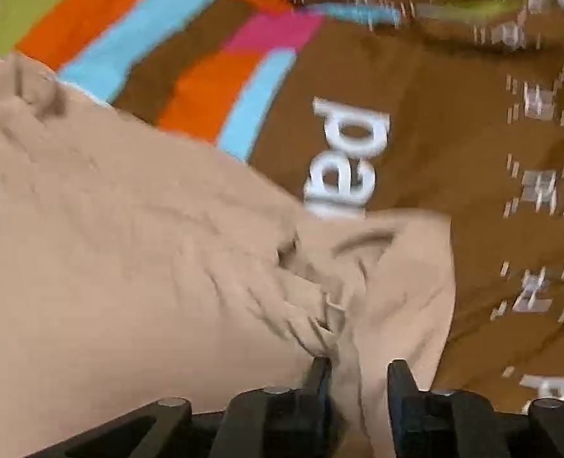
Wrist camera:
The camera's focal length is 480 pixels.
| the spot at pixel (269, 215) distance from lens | 12.2 inches |
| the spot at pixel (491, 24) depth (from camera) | 16.7 inches |
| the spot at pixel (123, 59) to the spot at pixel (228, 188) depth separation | 5.9 inches |
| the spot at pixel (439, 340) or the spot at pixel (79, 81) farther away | the spot at pixel (79, 81) |
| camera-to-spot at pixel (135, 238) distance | 11.1 inches |
